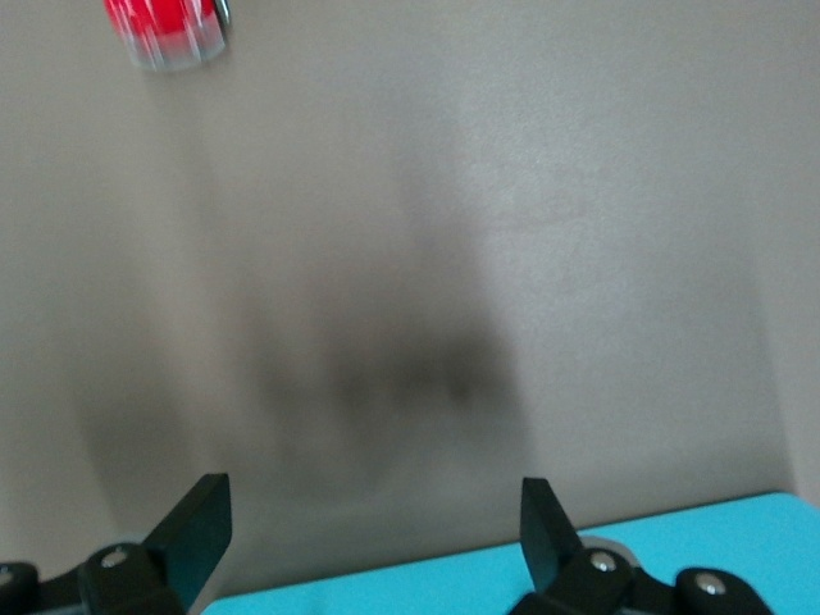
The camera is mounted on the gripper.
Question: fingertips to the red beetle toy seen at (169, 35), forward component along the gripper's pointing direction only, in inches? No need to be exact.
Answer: 3

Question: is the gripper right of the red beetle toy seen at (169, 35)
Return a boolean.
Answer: True

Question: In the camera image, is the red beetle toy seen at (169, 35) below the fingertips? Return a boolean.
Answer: False

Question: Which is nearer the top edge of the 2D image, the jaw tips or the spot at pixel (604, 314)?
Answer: The spot at pixel (604, 314)

